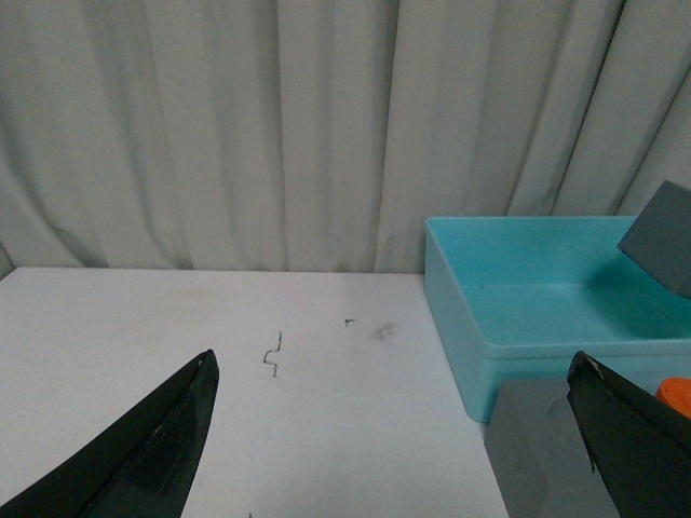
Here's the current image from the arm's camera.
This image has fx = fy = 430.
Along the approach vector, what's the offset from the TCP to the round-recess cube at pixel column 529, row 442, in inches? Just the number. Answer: 4.5
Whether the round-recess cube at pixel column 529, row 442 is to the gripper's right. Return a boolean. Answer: true
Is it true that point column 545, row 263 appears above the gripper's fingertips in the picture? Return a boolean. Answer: true
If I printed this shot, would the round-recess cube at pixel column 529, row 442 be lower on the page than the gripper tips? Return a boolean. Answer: true
